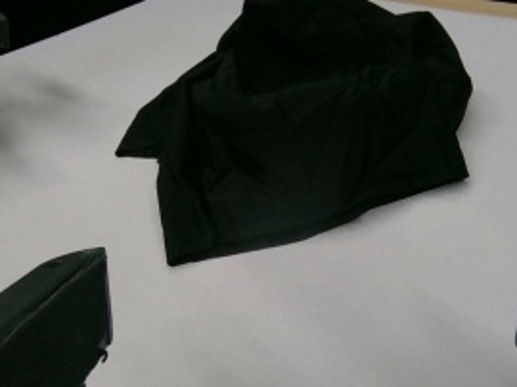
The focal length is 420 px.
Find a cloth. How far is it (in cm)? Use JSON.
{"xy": [307, 123], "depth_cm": 22.1}
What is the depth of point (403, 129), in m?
0.223
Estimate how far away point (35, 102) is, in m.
0.388
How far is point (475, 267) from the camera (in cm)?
18.3
